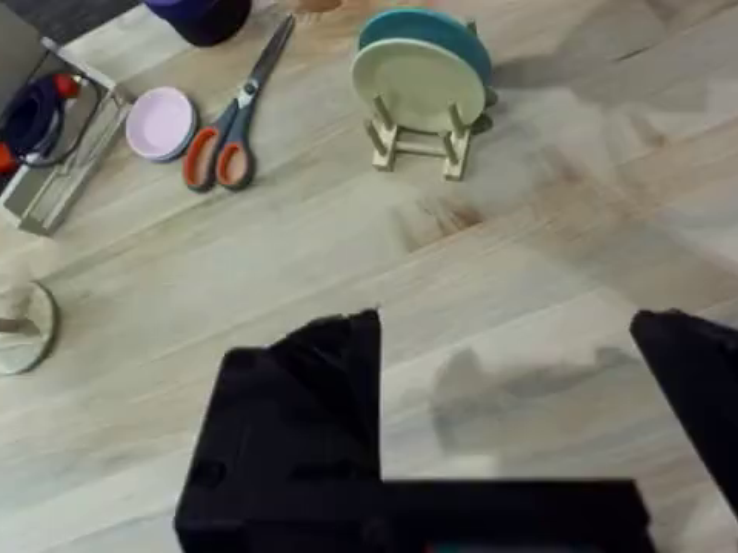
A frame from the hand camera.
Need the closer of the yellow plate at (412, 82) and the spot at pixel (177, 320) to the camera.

yellow plate at (412, 82)

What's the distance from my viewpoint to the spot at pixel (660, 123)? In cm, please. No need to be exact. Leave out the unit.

47

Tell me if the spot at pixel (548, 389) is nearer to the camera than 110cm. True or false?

true

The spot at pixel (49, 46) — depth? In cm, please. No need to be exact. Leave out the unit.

62

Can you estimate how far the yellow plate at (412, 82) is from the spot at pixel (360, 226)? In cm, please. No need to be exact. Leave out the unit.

14

